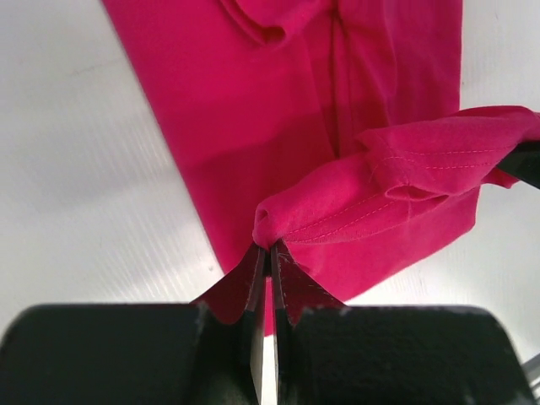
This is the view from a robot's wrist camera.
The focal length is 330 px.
1. Estimate how far from the lens pixel (265, 171) is. Use millimetres.
216 millimetres, roughly.
2. What depth does the camera see pixel (290, 90) at, in millimetres?
It's 208 millimetres away.
3. Assess if pixel (10, 281) is at a larger distance from the camera than pixel (273, 271).
Yep.
4. Which of pixel (105, 24) and pixel (337, 90) is the camera farther from?
Pixel (337, 90).
5. Camera distance of pixel (302, 130), in millimetres?
Roughly 216 millimetres.
